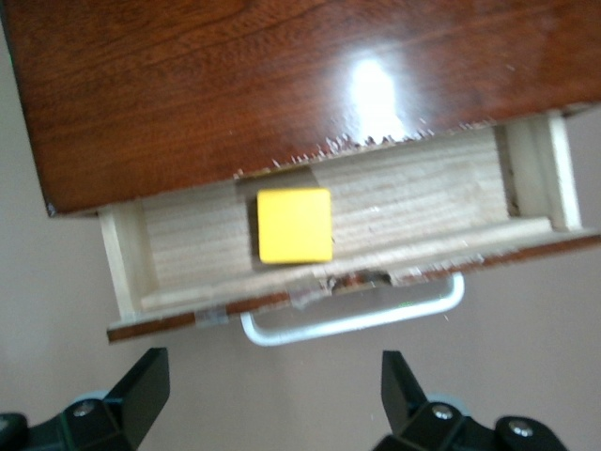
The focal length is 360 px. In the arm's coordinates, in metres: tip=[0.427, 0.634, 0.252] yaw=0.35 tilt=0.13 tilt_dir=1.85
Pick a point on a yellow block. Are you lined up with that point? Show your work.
Yellow block: at (295, 215)
Spot straight below the gripper: (282, 330)
Offset right in the picture: about 0.008 m
Offset up in the picture: about 0.068 m
Picture right, in the arm's axes = (cos(yaw), sin(yaw)) = (cos(0.35), sin(0.35)) = (0.939, 0.343)
Picture up, in the arm's axes = (-sin(yaw), cos(yaw)) = (-0.343, 0.939)
Move = offset right * picture right + offset up * picture up = 0.008 * (0.939, 0.343) + 0.068 * (-0.343, 0.939) = (-0.016, 0.067) m
Target = tip + move = (0.427, 0.634) + (-0.016, 0.067) = (0.411, 0.701) m
Distance to move = sqrt((-0.016)^2 + 0.067^2) = 0.069 m
Lined up (within 0.02 m)? 0.069 >= 0.02, so no
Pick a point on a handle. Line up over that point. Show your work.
Handle: at (264, 337)
Spot straight below the gripper: (282, 330)
Offset right in the picture: about -0.016 m
Offset up in the picture: about -0.020 m
Picture right, in the arm's axes = (cos(yaw), sin(yaw)) = (cos(0.35), sin(0.35)) = (0.939, 0.343)
Picture up, in the arm's axes = (-sin(yaw), cos(yaw)) = (-0.343, 0.939)
Move = offset right * picture right + offset up * picture up = -0.016 * (0.939, 0.343) + (-0.020) * (-0.343, 0.939) = (-0.008, -0.024) m
Target = tip + move = (0.427, 0.634) + (-0.008, -0.024) = (0.419, 0.610) m
Distance to move = sqrt((-0.008)^2 + (-0.024)^2) = 0.025 m
Lined up before moving (within 0.02 m)? 0.025 >= 0.02, so no
